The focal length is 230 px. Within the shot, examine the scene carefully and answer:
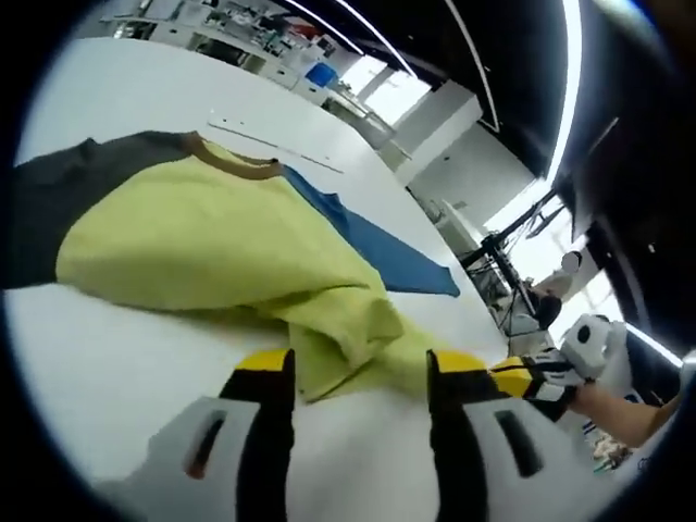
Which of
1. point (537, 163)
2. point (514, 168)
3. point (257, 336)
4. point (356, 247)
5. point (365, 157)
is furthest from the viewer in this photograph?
point (514, 168)

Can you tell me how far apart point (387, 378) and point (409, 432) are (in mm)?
60

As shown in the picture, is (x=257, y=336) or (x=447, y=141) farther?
(x=447, y=141)

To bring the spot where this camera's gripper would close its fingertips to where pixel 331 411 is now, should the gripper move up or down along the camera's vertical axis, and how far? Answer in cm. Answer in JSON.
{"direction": "down", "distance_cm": 6.2}

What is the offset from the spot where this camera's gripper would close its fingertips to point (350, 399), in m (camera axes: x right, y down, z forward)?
(-0.004, 0.062, 0.028)

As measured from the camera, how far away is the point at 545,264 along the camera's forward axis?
335.6cm

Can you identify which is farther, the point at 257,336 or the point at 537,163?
the point at 537,163

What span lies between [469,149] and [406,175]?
1757mm

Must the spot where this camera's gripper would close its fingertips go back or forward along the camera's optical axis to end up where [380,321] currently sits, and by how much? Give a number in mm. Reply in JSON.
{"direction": "forward", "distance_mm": 33}

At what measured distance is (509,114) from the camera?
2961 millimetres

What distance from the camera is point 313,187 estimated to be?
321mm

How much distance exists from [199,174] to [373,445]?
0.283 meters

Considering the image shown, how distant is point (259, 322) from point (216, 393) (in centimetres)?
6.2

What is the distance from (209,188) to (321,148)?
35.6cm

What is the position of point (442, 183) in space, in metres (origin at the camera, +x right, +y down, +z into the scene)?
(1.878, -1.604, 4.757)

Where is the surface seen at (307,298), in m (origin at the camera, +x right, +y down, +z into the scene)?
(-0.035, 0.030, 0.154)

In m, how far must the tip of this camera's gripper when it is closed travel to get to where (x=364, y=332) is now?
0.030

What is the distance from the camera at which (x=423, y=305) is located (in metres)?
0.340

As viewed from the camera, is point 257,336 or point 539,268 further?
point 539,268

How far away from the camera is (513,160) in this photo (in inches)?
151.25

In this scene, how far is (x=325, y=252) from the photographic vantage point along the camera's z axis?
0.234m

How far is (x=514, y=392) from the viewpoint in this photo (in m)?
0.168

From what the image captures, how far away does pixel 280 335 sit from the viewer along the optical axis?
15.1 centimetres

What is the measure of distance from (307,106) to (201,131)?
2.070 feet

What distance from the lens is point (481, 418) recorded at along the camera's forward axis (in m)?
0.051

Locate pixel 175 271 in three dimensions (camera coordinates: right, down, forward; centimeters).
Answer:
(-11.4, 1.0, 10.9)

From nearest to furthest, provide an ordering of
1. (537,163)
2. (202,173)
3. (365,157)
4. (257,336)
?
1. (257,336)
2. (202,173)
3. (365,157)
4. (537,163)
